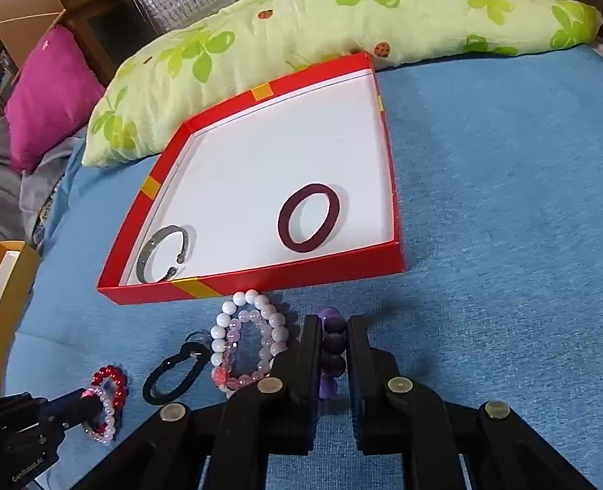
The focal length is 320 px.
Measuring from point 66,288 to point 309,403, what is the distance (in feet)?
1.433

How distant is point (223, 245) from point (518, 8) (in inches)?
16.40

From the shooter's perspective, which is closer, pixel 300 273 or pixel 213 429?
pixel 213 429

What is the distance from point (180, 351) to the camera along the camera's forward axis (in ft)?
0.667

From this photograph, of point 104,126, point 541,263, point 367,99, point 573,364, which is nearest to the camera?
point 573,364

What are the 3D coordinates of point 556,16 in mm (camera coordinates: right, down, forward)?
(308, -289, 214)

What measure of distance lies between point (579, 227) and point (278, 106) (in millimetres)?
331

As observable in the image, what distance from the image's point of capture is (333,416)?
0.143m

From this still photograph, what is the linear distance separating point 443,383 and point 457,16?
35.3 centimetres

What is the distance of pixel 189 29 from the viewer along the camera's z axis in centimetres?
51.3

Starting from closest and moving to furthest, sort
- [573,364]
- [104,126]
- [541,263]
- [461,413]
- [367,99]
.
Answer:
[461,413] → [573,364] → [541,263] → [367,99] → [104,126]

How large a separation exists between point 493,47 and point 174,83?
40.5 centimetres

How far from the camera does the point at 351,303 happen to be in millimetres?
176

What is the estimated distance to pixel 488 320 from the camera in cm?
13.7

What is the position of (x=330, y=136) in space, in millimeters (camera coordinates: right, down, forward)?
(25, -97, 272)

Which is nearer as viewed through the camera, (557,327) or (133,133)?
(557,327)

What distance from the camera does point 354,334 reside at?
0.101m

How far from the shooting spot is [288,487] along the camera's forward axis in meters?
0.128

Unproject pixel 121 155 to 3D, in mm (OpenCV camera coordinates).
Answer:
(-303, -146, 453)

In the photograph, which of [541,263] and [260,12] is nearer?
[541,263]

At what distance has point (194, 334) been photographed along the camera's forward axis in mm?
210

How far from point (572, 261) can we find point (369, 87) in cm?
25.9

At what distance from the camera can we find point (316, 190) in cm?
23.2
